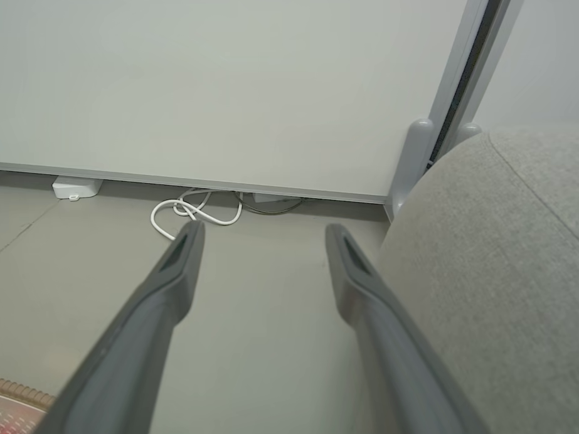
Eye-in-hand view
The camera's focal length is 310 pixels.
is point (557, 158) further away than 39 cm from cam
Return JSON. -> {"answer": false}
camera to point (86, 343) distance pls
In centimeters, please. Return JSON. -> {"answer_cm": 41.7}
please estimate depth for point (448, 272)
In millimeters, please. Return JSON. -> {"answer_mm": 211}
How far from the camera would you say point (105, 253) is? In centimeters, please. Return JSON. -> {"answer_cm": 55.5}
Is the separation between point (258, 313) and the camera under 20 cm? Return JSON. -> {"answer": false}
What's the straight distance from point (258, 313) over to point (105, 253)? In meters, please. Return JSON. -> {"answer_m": 0.317}
